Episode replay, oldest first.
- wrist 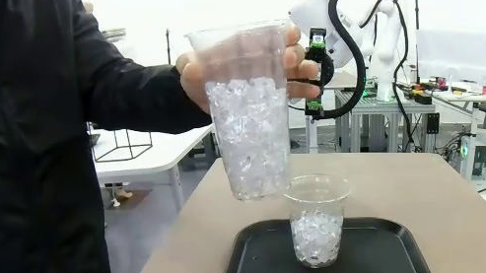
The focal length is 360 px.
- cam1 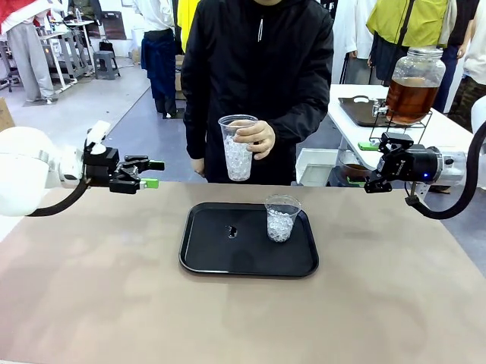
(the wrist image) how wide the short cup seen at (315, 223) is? 6.6 cm
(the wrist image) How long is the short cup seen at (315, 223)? 12.6 cm
